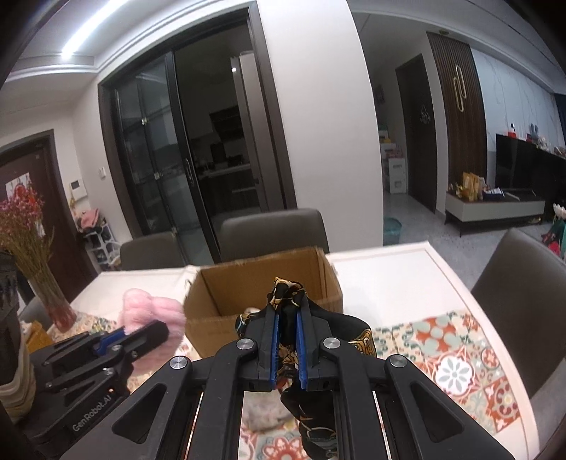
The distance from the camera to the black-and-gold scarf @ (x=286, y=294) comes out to 0.11 m.
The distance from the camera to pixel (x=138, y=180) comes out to 1.56 m.
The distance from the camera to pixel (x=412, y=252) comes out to 0.56 m.
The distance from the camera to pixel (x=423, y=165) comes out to 2.48 m.
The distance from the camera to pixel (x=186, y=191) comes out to 1.59 m.
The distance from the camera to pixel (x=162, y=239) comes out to 0.77 m.
